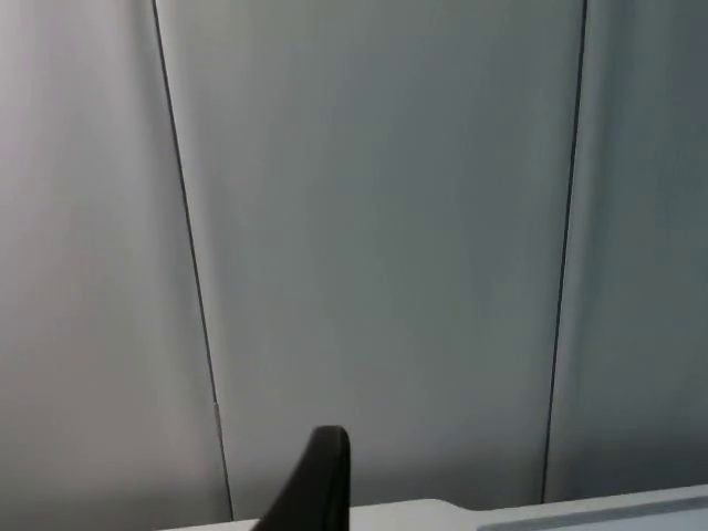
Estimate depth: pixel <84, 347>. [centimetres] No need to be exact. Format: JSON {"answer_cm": 72}
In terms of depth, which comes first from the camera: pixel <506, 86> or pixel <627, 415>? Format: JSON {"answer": "pixel <506, 86>"}
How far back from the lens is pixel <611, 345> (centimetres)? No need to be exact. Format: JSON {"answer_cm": 78}
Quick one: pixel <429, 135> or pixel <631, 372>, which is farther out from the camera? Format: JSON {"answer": "pixel <631, 372>"}
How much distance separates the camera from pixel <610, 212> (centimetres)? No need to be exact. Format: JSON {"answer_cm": 71}
